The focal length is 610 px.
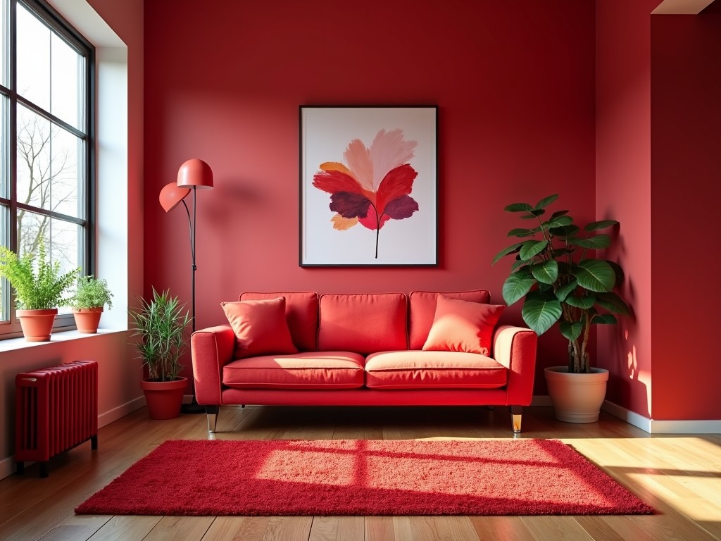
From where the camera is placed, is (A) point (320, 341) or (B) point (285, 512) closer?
(B) point (285, 512)

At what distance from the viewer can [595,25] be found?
4742 millimetres

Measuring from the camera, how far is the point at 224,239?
186 inches

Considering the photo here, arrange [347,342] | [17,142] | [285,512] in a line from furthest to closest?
[347,342], [17,142], [285,512]

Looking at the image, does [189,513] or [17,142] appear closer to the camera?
[189,513]

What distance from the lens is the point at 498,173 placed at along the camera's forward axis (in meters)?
4.71

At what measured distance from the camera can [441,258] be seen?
470 centimetres

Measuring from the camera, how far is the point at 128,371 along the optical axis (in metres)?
4.39

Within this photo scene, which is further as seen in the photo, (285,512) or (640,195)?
(640,195)

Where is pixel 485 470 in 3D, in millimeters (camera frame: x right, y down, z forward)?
(593, 950, 2904)

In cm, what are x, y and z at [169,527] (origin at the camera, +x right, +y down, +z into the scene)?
(-71, 95, 227)

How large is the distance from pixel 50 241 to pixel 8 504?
1879 mm

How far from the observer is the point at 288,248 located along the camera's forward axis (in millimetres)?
4715

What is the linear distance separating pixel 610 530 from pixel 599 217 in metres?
2.95

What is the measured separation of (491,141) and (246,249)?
2058mm

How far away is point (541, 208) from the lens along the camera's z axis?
14.4ft

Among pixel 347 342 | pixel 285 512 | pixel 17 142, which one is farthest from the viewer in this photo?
pixel 347 342

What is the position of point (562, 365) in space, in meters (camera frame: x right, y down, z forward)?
(1.53, 0.72, 4.65)

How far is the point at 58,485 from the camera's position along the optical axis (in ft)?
9.01

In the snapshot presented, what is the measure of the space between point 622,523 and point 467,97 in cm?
335

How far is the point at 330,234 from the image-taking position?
4.69 m

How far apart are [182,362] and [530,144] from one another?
3167mm

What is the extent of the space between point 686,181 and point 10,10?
4.14 metres
